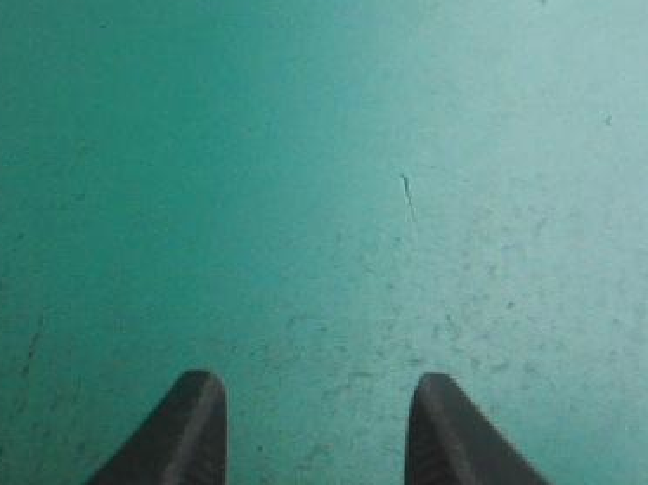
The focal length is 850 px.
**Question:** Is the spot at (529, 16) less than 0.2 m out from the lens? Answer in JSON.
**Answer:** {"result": false}

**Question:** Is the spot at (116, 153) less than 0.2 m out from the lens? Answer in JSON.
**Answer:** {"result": false}

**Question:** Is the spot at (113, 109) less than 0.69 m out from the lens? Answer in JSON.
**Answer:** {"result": true}

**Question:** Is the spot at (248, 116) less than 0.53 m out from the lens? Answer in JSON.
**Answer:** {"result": true}

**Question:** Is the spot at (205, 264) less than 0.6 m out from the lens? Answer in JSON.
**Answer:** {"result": true}

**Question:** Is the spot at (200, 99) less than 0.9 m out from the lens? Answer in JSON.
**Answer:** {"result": true}

